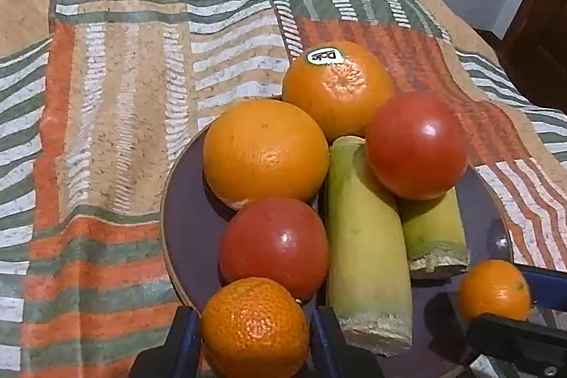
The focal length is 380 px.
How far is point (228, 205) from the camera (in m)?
0.181
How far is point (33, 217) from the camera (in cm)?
19.0
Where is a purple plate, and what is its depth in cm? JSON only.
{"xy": [193, 217], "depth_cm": 18.4}
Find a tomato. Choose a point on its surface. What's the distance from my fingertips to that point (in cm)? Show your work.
Where the fingertips would meet: at (257, 320), depth ≈ 13.1 cm
Tomato: at (275, 239), depth ≈ 14.5 cm
Forward = object depth - fingertip depth = 14.5 - 13.1 = 1.4 cm
Right of the fingertips ≈ 0.7 cm
Down from the fingertips ≈ -2.8 cm
Total distance = √(forward² + right² + down²) = √(1.4² + 0.7² + (-2.8)²) = 3.2 cm
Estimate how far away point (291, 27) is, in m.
0.288
